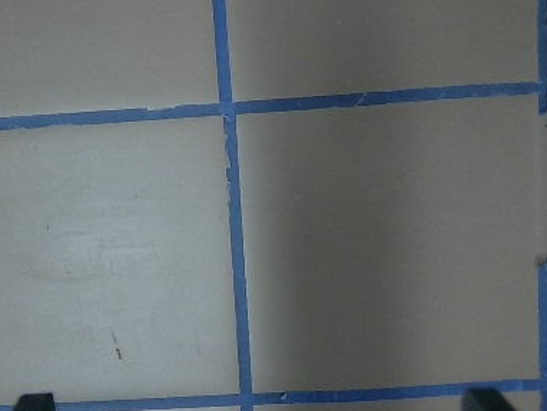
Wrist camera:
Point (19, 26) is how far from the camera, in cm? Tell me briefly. Estimated at 48.9cm.
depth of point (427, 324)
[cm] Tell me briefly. Depth: 55.4cm.
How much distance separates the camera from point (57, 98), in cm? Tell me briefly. 50.1cm or so.
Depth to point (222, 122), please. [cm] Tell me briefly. Approximately 51.3cm.
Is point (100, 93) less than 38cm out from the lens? nope
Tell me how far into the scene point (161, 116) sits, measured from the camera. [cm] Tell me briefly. About 50.9cm.
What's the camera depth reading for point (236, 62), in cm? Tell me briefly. Approximately 50.5cm.
